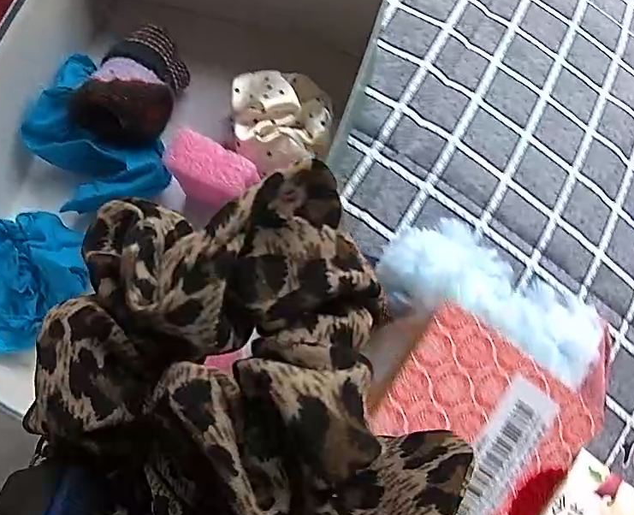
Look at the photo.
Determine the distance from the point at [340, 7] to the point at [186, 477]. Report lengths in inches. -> 11.4 in
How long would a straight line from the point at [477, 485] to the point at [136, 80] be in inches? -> 10.1 in
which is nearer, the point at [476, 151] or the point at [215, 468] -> The point at [215, 468]
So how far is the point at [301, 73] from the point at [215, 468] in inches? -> 12.4 in
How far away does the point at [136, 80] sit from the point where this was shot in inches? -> 10.6 in
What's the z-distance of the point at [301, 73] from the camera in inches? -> 13.5 in
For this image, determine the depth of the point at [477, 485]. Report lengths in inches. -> 6.4 in
